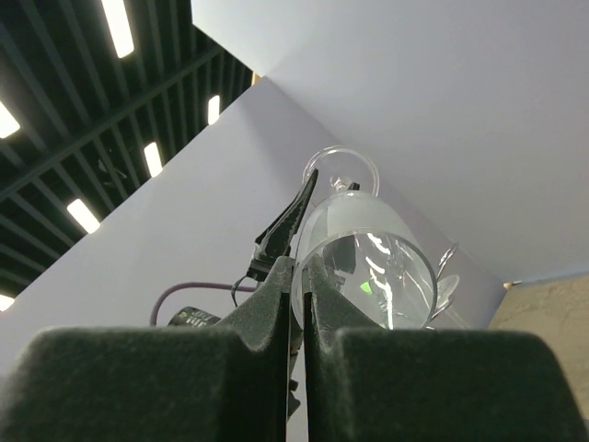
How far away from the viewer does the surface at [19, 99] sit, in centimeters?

176.5

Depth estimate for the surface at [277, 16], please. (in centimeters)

85.0

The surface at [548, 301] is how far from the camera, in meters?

0.802

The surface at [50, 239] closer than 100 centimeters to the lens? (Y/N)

N

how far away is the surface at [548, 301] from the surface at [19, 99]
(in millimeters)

2310

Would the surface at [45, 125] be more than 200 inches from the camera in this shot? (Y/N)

N

